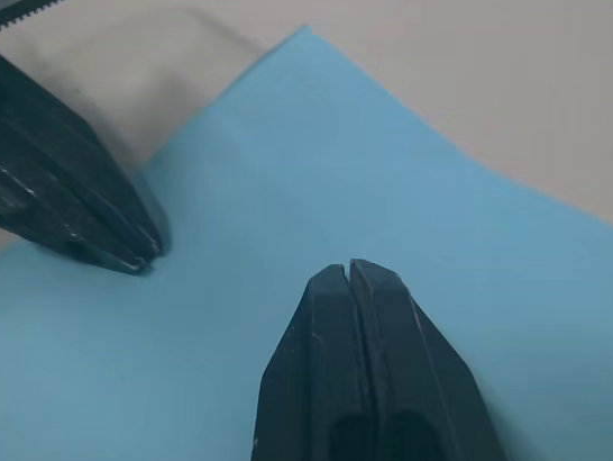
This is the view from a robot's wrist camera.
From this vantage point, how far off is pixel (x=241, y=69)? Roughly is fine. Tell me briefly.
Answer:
Around 16 cm.
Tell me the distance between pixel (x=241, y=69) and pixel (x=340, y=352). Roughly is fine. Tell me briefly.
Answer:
~13 cm
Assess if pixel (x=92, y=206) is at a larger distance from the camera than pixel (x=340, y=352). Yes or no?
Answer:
Yes.
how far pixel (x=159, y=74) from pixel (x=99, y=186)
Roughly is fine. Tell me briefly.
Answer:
About 8 cm, straight-line.
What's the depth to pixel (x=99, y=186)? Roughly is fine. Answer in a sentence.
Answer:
The depth is 11 cm.
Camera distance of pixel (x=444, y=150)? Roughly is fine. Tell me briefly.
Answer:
Close to 12 cm.
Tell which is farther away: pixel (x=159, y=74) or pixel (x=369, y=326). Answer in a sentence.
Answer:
Pixel (x=159, y=74) is farther.
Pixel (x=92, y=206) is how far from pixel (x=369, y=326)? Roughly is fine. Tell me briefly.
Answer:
7 cm or so.
